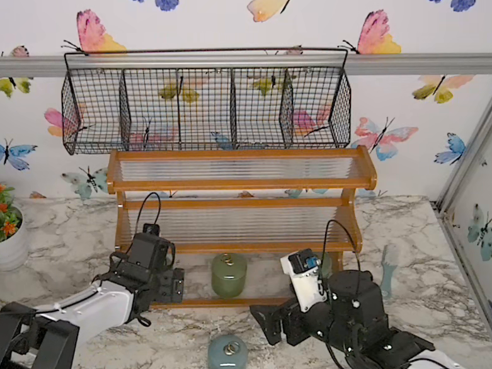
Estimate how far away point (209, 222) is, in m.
1.210
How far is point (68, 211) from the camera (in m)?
1.226
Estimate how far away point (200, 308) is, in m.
1.046
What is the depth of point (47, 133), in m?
1.100
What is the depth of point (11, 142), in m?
1.124
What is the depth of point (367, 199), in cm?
125.3
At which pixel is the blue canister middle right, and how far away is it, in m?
(227, 354), 0.873 m
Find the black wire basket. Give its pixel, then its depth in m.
(125, 109), 1.008 m
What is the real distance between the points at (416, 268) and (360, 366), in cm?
58.0
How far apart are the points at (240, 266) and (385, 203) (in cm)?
50.3
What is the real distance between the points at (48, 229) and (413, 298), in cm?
87.9
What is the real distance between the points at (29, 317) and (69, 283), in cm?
54.4
